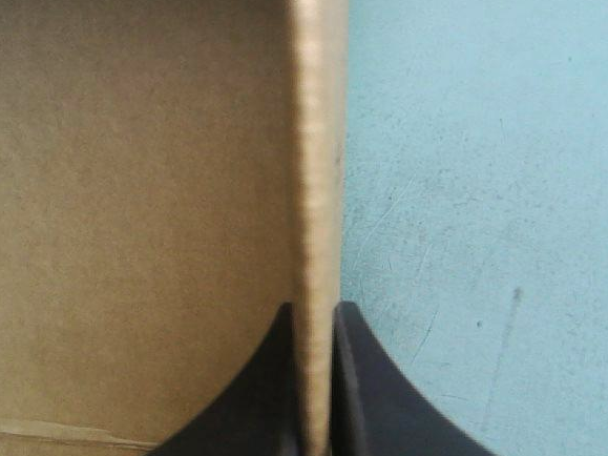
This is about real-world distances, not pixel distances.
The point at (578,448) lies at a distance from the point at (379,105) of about 11.6 in.
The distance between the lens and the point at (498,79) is 17.5 in.
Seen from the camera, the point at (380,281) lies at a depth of 15.8 in.
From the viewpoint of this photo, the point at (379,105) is 17.5 in away.
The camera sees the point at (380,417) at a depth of 3.0 in.
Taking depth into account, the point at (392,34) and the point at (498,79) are 4.0 in apart.
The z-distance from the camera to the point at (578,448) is 14.2 in.
